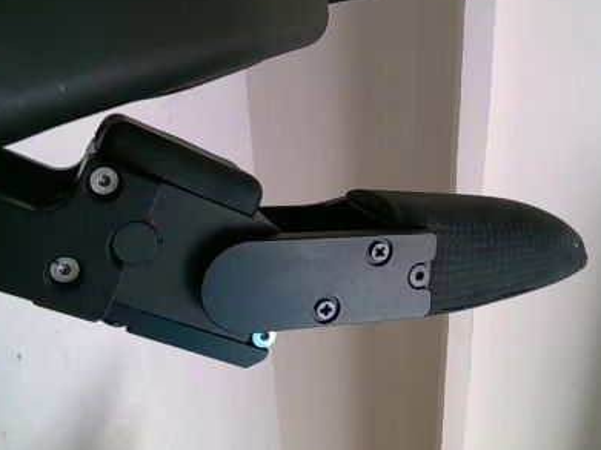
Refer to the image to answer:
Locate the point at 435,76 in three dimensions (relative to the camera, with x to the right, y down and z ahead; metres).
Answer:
(0.156, -0.172, 0.689)

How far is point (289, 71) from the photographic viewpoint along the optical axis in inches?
27.22

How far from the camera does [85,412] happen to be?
0.395 metres

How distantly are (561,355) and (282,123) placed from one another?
566 mm

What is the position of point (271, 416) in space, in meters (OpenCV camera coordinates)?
(-0.046, 0.296, 0.963)

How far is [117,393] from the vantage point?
0.440 meters

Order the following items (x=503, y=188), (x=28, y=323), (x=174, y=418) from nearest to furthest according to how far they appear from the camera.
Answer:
(x=28, y=323)
(x=174, y=418)
(x=503, y=188)

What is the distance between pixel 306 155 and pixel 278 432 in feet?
1.668

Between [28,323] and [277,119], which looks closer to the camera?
[28,323]

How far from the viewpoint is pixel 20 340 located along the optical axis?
32.3 cm

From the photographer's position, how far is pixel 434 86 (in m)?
0.695

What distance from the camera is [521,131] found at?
73.3cm

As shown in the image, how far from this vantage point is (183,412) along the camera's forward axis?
0.581m

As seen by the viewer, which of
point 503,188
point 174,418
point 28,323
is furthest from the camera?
point 503,188

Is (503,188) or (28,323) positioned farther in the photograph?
(503,188)

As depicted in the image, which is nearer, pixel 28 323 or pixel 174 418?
pixel 28 323

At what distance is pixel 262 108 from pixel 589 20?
15.10 inches

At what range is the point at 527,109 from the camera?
71.9 centimetres

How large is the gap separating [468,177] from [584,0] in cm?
23.3

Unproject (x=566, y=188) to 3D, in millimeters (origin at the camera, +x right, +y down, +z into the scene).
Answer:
(337, -48, 776)

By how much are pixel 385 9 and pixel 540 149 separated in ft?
0.868

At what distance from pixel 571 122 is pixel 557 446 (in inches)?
23.59

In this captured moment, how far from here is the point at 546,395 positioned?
989 mm
